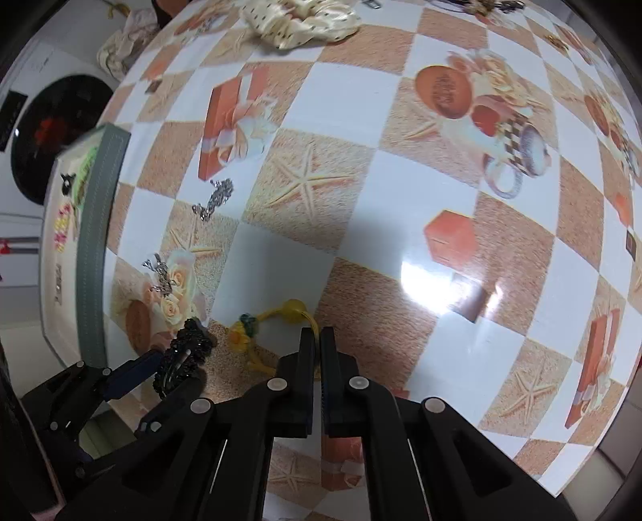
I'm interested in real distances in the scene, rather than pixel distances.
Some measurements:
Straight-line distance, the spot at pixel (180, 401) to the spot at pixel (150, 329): 0.08 m.
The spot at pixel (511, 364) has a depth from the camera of 0.11 m.
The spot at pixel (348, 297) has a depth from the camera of 0.13 m.
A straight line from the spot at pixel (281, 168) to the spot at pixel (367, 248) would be 0.07 m long.
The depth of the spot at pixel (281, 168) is 0.14 m.
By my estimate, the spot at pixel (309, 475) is 0.14 m from the camera.
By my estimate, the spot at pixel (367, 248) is 0.13 m from the camera.
